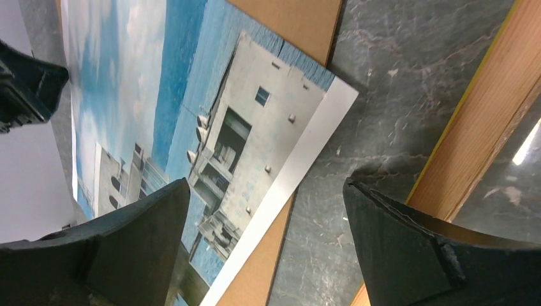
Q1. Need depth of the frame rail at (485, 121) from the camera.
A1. I'd say 0.107 m.

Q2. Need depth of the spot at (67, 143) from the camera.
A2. I'd say 0.392 m.

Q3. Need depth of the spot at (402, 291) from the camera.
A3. I'd say 0.085 m.

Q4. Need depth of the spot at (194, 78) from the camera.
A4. I'd say 0.199 m.

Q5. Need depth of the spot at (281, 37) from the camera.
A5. I'd say 0.150 m.

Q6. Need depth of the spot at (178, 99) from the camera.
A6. I'd say 0.217 m.

